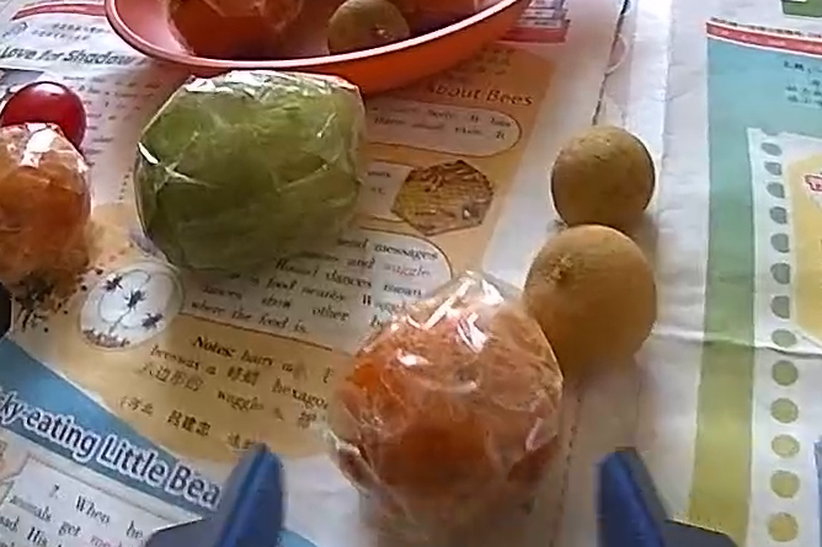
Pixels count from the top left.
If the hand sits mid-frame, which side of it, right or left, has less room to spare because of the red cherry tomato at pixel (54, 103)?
Left
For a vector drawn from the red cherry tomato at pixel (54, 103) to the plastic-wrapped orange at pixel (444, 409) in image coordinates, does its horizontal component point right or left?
Right
